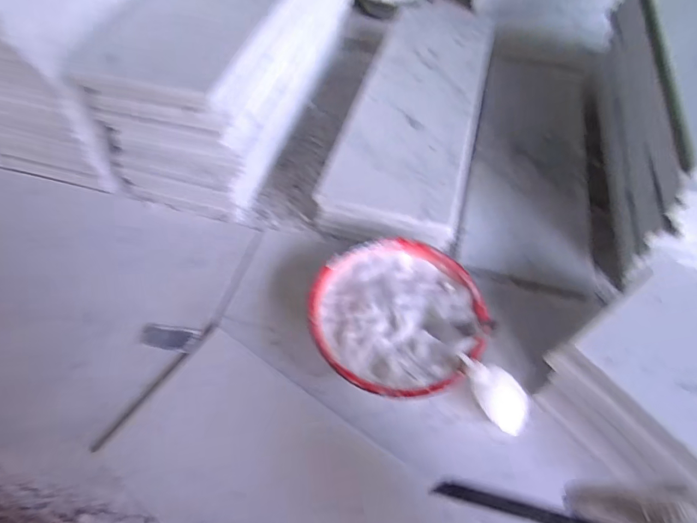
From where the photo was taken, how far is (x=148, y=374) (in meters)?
0.407

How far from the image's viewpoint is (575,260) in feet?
1.657

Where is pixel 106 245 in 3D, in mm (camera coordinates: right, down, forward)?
(-290, -20, 496)

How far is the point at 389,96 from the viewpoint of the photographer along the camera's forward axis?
57.0 cm

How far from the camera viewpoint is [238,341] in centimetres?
43.0

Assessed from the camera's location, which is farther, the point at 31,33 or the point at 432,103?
the point at 432,103

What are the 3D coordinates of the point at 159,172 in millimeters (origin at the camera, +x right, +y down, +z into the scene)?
(-230, -108, 503)

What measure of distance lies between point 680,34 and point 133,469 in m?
0.806

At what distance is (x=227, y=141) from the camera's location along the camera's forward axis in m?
0.431

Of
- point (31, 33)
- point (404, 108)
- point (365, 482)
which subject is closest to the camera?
point (365, 482)

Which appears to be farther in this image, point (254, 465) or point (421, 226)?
point (421, 226)

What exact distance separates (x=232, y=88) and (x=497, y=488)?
442 millimetres

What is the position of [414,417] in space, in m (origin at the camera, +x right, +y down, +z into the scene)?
(0.062, 0.146, 0.397)

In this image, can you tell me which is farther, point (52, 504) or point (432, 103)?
point (432, 103)

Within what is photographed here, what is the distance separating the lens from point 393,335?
0.403m

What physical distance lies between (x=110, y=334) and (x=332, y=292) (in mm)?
236

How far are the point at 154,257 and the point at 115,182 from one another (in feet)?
0.442

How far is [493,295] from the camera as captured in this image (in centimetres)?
48.2

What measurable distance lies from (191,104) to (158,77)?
1.50 inches

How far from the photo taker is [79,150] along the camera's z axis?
50.0cm

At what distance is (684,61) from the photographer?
1.707ft

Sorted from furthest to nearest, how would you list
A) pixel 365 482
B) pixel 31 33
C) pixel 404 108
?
pixel 404 108 > pixel 31 33 > pixel 365 482

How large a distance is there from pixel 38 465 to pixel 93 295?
0.169 metres
